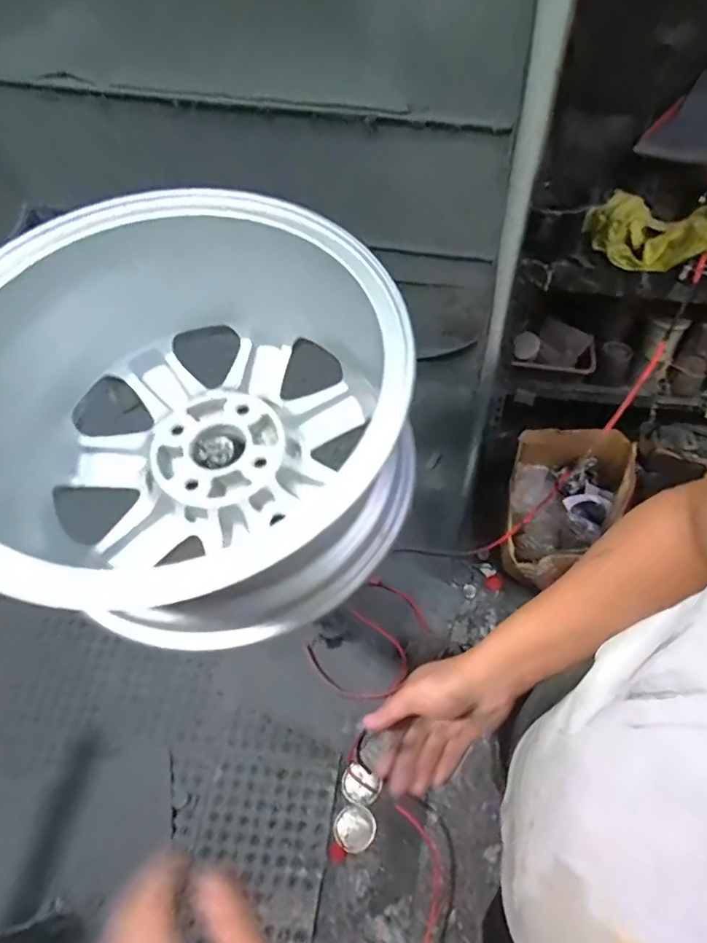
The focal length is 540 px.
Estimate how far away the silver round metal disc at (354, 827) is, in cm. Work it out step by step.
Edges: (354, 804), (354, 855)
True size ≈ 12.0 cm
Apparent size = 855 − 804 = 51 px
Depth = focal length × true size / apparent size = 540 × 12.0 / 51 = 127.1 cm
